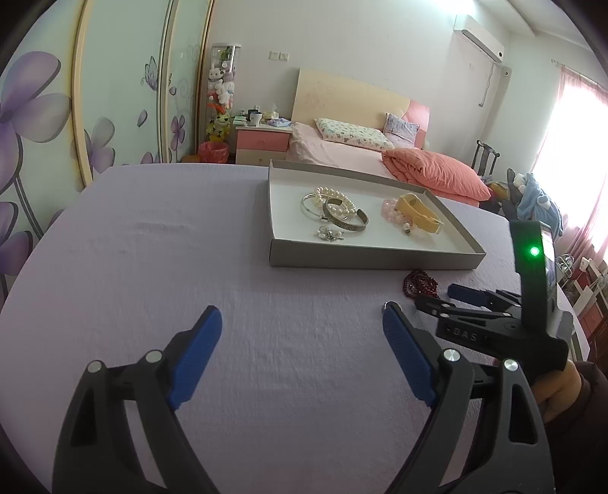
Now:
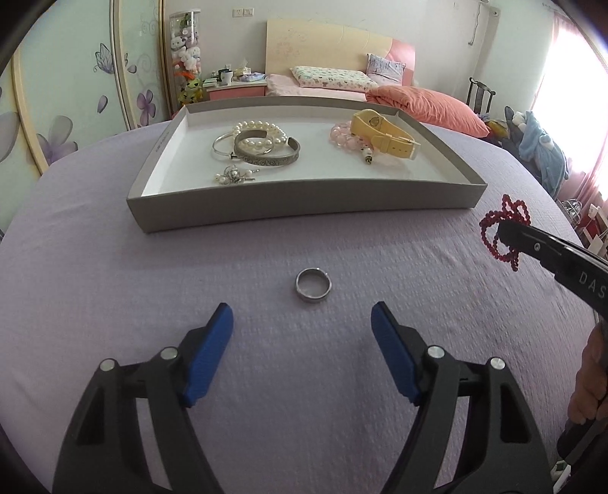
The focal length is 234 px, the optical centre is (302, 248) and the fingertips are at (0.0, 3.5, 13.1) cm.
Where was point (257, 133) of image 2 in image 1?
[335, 200]
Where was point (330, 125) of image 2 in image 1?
[379, 200]
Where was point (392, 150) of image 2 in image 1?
[425, 227]
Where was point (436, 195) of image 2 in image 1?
[452, 261]
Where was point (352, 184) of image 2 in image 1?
[403, 252]
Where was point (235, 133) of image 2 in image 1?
[318, 197]
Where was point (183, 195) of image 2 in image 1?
[306, 245]
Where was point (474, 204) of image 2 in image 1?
[476, 266]
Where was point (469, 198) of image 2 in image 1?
[473, 263]
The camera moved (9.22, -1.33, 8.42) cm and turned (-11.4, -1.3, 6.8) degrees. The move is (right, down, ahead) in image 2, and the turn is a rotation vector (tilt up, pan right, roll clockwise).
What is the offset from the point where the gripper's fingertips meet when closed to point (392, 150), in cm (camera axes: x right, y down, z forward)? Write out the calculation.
Match in image 1: (425, 227)
Lens distortion: too large to triangulate
Depth by eye ≈ 22.0 cm
Right of the camera ≈ 9.5 cm
Down from the camera ≈ -10.4 cm
From the fingertips = (right, down, depth) − fingertips = (9.5, -10.4, 22.0) − (0.0, 3.5, 13.1) = (9.5, -13.9, 8.9) cm
Between the fingers? no
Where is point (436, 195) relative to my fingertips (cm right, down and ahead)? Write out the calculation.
Match in image 1: (452, 261)
Lens distortion: too large to triangulate
Depth by eye ≈ 17.9 cm
Right of the camera ≈ 11.9 cm
Down from the camera ≈ -4.6 cm
From the fingertips = (right, down, depth) − fingertips = (11.9, -4.6, 17.9) − (0.0, 3.5, 13.1) = (11.9, -8.1, 4.8) cm
Between the fingers? no
